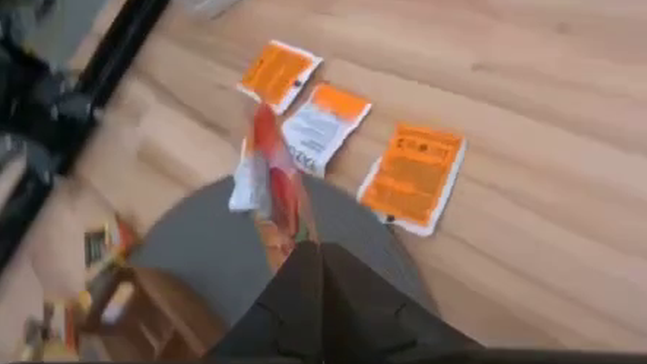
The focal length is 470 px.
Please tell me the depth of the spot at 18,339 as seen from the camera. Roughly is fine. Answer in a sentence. The distance between the lens and the spot at 18,339 is 537 mm.
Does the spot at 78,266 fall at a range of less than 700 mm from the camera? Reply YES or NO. YES.
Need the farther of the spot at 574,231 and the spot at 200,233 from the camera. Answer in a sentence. Seen from the camera, of the spot at 574,231 and the spot at 200,233 the further one is the spot at 200,233.
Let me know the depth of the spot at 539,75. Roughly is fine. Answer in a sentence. The distance between the lens and the spot at 539,75 is 334 mm.
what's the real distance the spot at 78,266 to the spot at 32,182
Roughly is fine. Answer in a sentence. A straight line from the spot at 78,266 to the spot at 32,182 would be 175 mm long.
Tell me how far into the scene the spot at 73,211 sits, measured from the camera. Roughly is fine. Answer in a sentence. The range from the camera to the spot at 73,211 is 574 mm.
